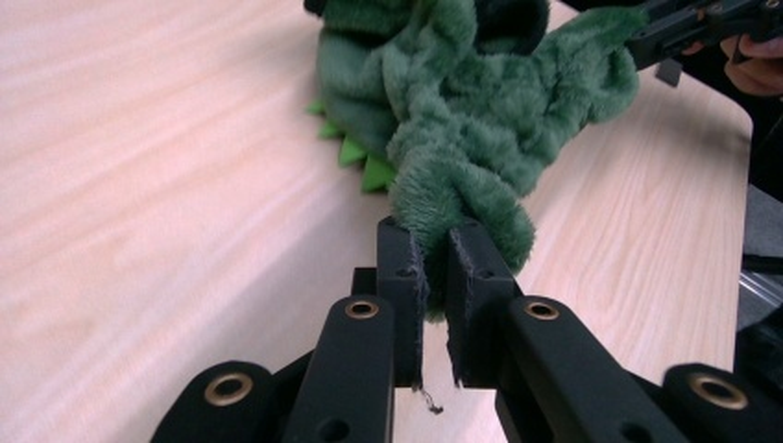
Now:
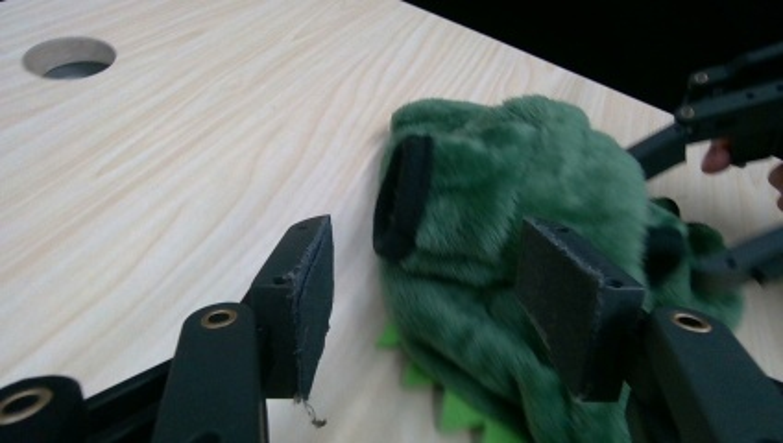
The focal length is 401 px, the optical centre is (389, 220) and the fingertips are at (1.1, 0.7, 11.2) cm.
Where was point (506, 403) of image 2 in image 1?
[386, 133]
